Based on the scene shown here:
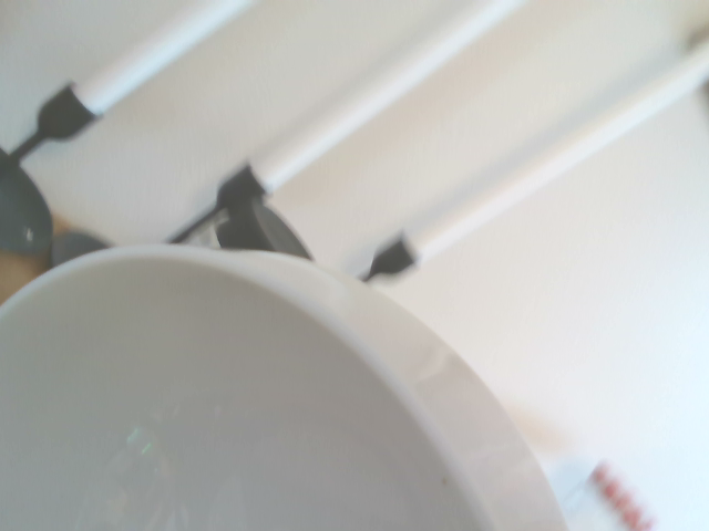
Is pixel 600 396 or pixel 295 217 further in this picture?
pixel 600 396

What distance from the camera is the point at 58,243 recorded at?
47.5cm

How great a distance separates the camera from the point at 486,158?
0.55 m

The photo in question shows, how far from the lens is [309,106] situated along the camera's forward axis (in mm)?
528

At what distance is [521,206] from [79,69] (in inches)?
14.31

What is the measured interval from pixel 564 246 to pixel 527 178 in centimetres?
8.7

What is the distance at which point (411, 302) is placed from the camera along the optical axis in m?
0.58

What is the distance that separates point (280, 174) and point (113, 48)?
162 millimetres

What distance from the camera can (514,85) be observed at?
53.6 cm

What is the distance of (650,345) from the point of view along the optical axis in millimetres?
615

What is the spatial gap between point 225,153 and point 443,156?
0.17m

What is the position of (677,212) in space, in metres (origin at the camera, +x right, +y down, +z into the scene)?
(0.273, -0.040, 0.575)

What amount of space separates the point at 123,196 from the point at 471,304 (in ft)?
0.99

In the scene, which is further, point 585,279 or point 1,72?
point 585,279

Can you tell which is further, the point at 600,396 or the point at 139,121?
the point at 600,396

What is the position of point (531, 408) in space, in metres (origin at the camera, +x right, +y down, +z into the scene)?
(0.163, 0.139, 0.628)

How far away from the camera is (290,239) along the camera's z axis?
1.228ft

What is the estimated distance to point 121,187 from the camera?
20.92 inches

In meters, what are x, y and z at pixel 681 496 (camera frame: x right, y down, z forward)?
(0.321, 0.233, 0.668)

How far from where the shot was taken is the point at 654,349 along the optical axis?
617 millimetres

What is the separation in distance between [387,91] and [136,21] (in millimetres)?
194
